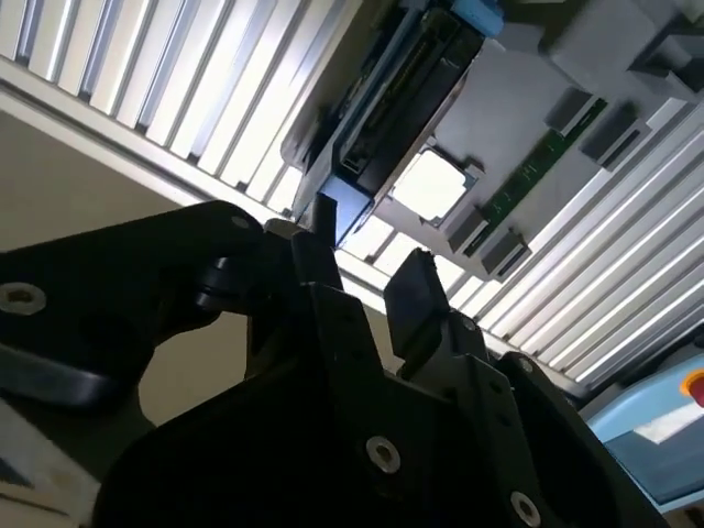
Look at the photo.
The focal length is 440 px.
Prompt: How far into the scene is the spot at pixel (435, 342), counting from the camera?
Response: 4.7 in

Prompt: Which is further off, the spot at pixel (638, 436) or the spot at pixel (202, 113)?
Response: the spot at pixel (638, 436)

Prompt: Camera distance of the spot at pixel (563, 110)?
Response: 11.2 in

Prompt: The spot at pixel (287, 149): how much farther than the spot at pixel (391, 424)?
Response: 9.5 in

